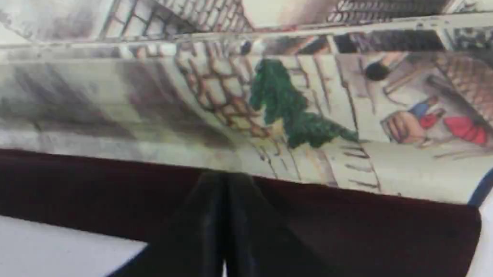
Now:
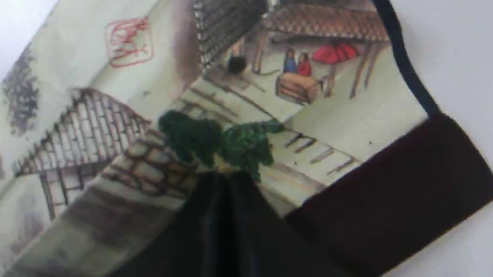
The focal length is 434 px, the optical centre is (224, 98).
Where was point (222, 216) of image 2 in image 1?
on the gripper
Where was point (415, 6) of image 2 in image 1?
out of view
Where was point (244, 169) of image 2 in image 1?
moved
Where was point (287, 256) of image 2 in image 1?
on the gripper
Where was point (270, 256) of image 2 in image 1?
on the gripper
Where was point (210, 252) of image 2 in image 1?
on the gripper
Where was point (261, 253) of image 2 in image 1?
on the gripper
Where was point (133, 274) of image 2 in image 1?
on the gripper
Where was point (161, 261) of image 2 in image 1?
on the gripper
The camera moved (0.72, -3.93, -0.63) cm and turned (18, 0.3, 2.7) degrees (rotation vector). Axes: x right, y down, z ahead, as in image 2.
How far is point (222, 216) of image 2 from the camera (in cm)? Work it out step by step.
Match in image 1: it moves with the camera, so can't triangulate
Estimated depth ≈ 9.7 cm
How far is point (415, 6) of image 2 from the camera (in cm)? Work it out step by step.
Match in image 1: out of view, so can't triangulate
Estimated depth ≈ 13.3 cm
